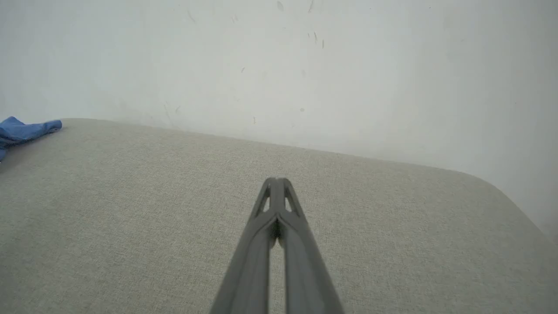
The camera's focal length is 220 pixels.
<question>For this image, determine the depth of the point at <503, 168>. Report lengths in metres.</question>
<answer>0.516 m</answer>
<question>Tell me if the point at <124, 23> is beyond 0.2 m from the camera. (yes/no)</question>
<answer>yes</answer>
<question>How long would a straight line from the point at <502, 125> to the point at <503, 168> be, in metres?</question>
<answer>0.125 m</answer>
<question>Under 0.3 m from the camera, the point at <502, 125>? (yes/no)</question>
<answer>no</answer>
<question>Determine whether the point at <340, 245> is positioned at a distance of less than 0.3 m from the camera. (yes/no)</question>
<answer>yes</answer>
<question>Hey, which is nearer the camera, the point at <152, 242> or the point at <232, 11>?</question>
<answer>the point at <152, 242></answer>
